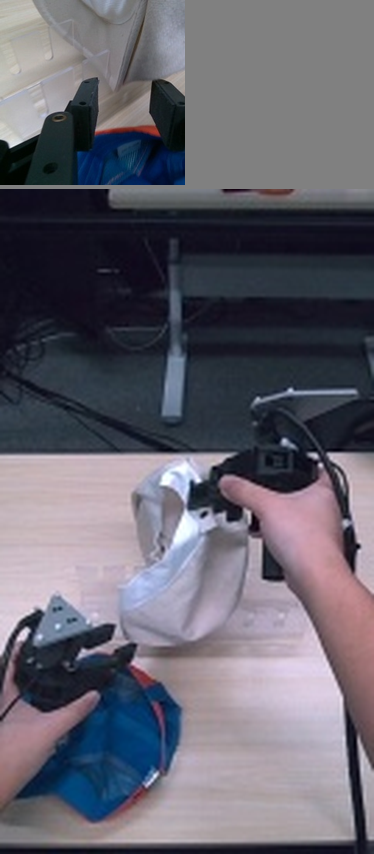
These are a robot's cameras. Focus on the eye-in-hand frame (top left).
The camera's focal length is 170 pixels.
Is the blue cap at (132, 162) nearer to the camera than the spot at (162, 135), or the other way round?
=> The spot at (162, 135).
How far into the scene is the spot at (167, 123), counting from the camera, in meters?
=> 0.081 meters.
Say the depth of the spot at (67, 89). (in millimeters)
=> 155 millimeters.
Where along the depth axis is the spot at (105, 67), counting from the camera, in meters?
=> 0.165 meters.
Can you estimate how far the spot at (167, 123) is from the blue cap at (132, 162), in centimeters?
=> 8.8 centimeters.
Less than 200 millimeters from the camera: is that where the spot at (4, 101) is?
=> Yes.
